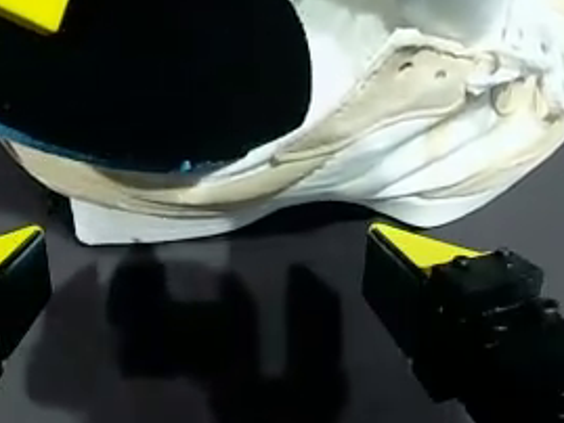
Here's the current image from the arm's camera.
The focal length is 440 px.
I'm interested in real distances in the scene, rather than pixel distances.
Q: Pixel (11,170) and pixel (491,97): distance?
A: 21.3 cm.
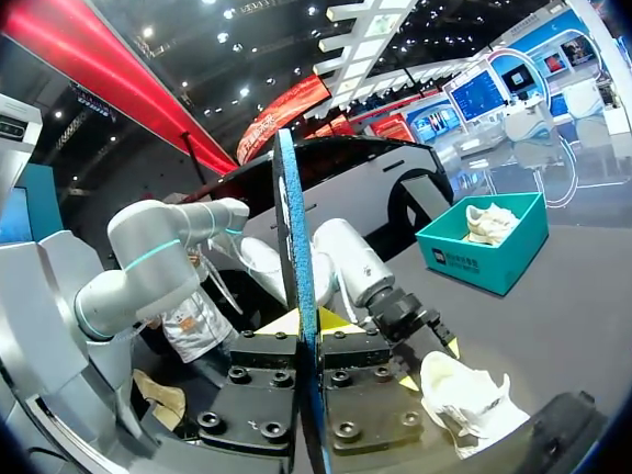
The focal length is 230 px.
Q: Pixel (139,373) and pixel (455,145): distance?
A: 802.4 cm.
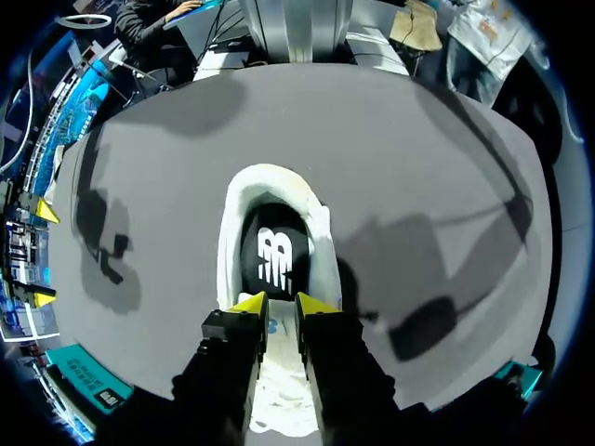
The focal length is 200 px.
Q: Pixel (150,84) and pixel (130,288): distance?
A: 210.5 cm.
